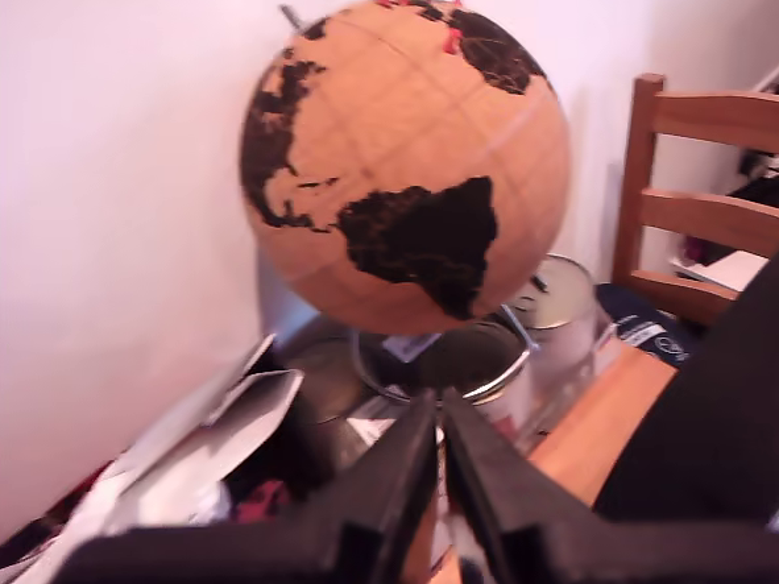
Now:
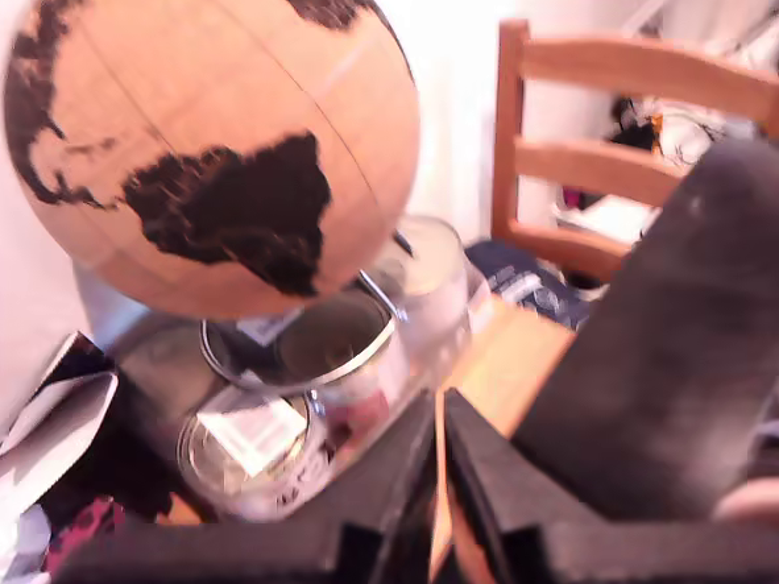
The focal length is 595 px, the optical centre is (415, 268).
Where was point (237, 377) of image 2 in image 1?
[384, 389]
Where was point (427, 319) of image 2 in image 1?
[556, 353]
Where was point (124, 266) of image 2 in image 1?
[324, 280]
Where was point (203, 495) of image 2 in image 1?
hidden
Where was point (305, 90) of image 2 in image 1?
[487, 142]
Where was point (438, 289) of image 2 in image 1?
[568, 324]
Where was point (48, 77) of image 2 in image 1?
[289, 127]
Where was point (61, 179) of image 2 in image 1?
[289, 208]
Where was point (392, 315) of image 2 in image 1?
[526, 345]
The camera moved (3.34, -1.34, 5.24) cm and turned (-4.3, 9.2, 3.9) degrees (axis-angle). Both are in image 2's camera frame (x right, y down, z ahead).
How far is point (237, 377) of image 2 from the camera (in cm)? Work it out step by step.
Same point in image 1: (384, 389)
Lens distortion: small
Corrected for the turn = (384, 389) rotated by (4.3, -9.2, -3.9) degrees = (295, 350)
Shift in x = 295 - 237 = 58 px
Pixels from centre = 295 - 415 = -120 px
Depth = (focal length * move right - pixels from centre * move ahead) / shift = (595 * 3.34 - (-120) * 5.24) / 58 = (1987.3 - (-628.8)) / 58 = 2616.1 / 58 = 45.1 cm
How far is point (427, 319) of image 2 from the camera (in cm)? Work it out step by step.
Same point in image 1: (556, 353)
Lens distortion: small
Corrected for the turn = (556, 353) rotated by (4.3, -9.2, -3.9) degrees = (461, 300)
Shift in x = 461 - 427 = 34 px
Pixels from centre = 461 - 415 = 46 px
Depth = (focal length * move right - pixels from centre * move ahead) / shift = (595 * 3.34 - 46 * 5.24) / 34 = (1987.3 - 241.04) / 34 = 1746.26 / 34 = 51.4 cm
